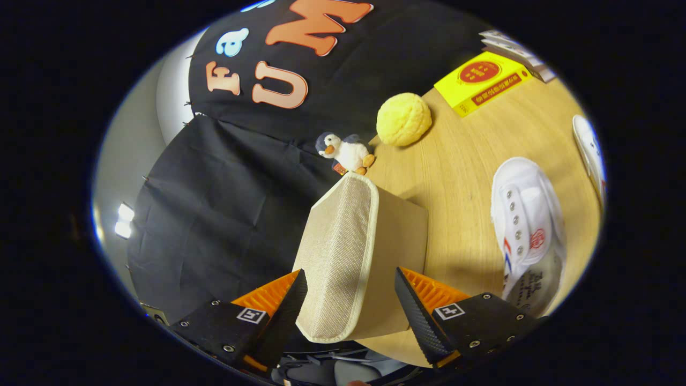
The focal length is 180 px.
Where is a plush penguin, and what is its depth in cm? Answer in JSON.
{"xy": [346, 149], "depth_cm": 60.8}
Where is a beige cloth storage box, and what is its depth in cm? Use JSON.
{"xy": [365, 228], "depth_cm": 21.6}
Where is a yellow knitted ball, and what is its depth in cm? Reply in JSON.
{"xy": [403, 117], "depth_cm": 36.5}
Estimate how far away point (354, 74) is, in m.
0.529
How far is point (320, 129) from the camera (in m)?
0.892
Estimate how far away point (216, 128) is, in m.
0.844
